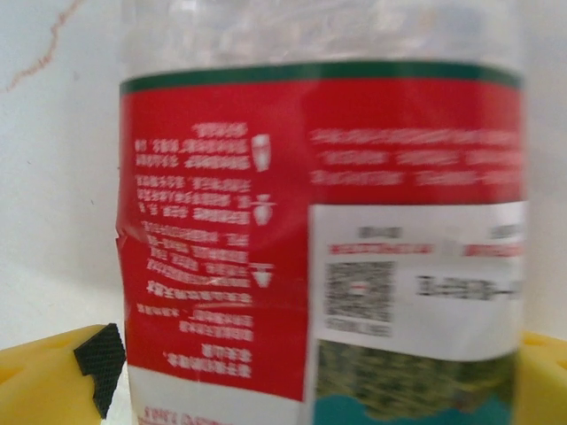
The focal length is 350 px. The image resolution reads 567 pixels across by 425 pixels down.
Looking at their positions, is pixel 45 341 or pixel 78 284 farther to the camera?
pixel 78 284

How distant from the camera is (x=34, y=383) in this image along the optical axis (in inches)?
2.56

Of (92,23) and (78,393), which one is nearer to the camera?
(78,393)

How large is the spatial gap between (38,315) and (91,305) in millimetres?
20

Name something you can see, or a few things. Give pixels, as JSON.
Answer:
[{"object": "red label", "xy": [266, 221]}]

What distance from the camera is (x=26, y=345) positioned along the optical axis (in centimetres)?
7.9

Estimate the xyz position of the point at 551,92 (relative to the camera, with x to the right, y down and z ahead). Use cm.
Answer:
(6.8, -3.0, 8.8)

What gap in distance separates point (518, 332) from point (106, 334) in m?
0.096

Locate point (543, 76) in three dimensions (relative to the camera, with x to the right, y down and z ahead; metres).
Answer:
(0.066, -0.034, 0.087)

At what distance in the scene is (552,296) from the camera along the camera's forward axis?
9.4 centimetres

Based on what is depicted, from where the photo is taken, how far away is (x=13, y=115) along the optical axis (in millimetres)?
106

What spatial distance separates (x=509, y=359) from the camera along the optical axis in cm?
7.1

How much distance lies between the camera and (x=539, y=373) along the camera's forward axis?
6.5 cm

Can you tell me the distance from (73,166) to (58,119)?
0.048ft

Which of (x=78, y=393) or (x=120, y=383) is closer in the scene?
(x=78, y=393)

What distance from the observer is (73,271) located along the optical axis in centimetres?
11.0

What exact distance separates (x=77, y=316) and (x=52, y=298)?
0.010m

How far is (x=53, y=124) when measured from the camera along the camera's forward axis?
0.105 meters
